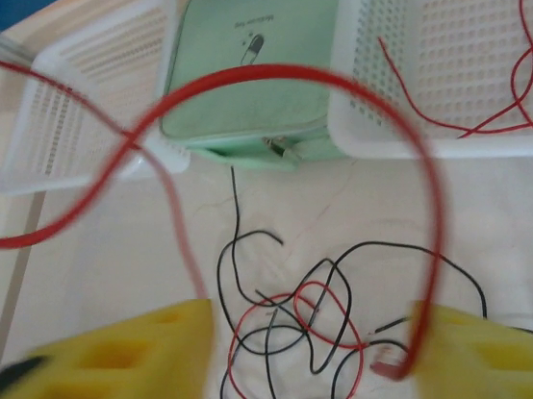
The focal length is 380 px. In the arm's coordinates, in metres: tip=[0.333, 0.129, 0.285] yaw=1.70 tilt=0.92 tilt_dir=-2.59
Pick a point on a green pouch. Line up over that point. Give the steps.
Green pouch: pixel (270, 14)
Going straight down, the gripper lands at: (459, 320)
Gap right in the image ≈ -0.142 m
Gap up in the image ≈ 0.309 m
Image right, in the arm's axes = (cos(yaw), sin(yaw)) = (cos(1.70), sin(1.70)) = (-0.129, 0.992)
Image up, in the arm's axes = (-sin(yaw), cos(yaw)) = (-0.992, -0.129)
Move = gap right × image right + gap up × image up = -0.142 × (-0.129, 0.992) + 0.309 × (-0.992, -0.129) = (-0.288, -0.181) m
Target = tip + move = (0.333, 0.129) + (-0.288, -0.181) = (0.045, -0.052) m
Distance to move = √((-0.288)² + (-0.181)²) = 0.340 m
Lined up before moving (within 0.02 m)? 0.340 ≥ 0.02, so no
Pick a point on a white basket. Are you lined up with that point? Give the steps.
White basket: pixel (444, 12)
Going straight down, the gripper lands at: (459, 320)
Gap right in the image ≈ 0.024 m, after correcting for the viewing angle (in raw pixels, the point is left of the landing spot)
Gap up in the image ≈ 0.308 m
Image right, in the arm's axes = (cos(yaw), sin(yaw)) = (cos(1.70), sin(1.70)) = (-0.129, 0.992)
Image up, in the arm's axes = (-sin(yaw), cos(yaw)) = (-0.992, -0.129)
Move = gap right × image right + gap up × image up = 0.024 × (-0.129, 0.992) + 0.308 × (-0.992, -0.129) = (-0.309, -0.016) m
Target = tip + move = (0.333, 0.129) + (-0.309, -0.016) = (0.024, 0.113) m
Distance to move = √((-0.309)² + (-0.016)²) = 0.309 m
Lined up (within 0.02 m)? 0.309 ≥ 0.02, so no
